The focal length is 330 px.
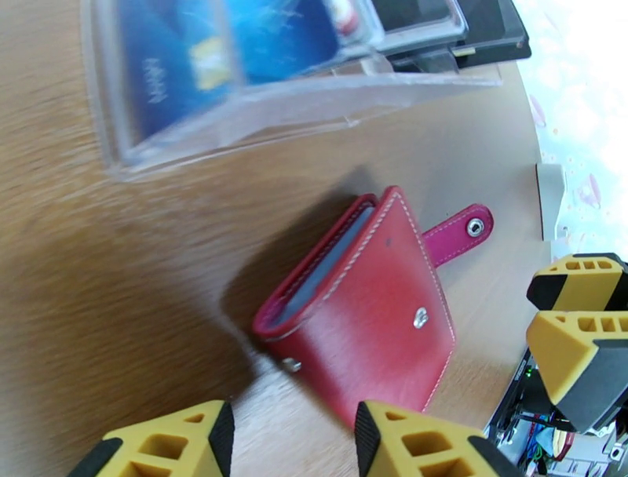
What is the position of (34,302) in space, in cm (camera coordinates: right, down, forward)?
(-6.7, 1.4, 6.2)

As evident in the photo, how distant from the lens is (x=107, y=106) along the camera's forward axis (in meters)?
0.07

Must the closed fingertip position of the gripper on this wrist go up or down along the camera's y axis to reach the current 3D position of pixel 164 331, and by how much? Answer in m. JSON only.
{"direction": "up", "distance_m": 0.025}

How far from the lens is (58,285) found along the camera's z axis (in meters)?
0.07

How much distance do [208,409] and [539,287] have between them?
0.17 m

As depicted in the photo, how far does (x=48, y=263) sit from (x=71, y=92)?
0.152 feet

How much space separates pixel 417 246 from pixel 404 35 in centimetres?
8.3

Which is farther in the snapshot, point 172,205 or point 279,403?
point 279,403

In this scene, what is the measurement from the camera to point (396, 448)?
0.06 meters

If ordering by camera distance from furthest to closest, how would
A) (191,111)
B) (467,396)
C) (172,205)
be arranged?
(467,396) > (172,205) > (191,111)

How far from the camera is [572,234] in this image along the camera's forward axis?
45.2 centimetres

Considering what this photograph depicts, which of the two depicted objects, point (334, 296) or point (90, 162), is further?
point (334, 296)

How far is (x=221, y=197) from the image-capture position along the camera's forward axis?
9.5cm

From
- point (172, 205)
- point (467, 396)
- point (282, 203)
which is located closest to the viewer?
point (172, 205)

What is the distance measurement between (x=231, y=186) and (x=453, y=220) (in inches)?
3.76

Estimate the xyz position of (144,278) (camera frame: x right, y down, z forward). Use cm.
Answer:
(-4.1, 0.8, 8.1)

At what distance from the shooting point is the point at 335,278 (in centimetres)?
10.0

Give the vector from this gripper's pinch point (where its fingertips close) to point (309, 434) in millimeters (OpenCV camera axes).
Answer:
(2, 26, 27)

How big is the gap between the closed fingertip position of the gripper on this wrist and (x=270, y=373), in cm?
2.1

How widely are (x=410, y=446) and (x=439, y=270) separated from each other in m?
0.12

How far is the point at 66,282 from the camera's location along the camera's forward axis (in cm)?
6.8

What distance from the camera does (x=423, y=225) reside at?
0.527 feet

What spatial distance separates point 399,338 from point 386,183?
0.218 ft

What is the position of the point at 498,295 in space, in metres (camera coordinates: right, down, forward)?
(0.173, 0.042, 0.247)

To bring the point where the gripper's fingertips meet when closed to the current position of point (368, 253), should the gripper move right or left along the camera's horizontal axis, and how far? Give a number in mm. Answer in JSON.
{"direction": "right", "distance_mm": 20}

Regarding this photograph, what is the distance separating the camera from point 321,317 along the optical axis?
0.10 meters

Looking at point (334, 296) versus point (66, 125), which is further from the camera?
point (334, 296)
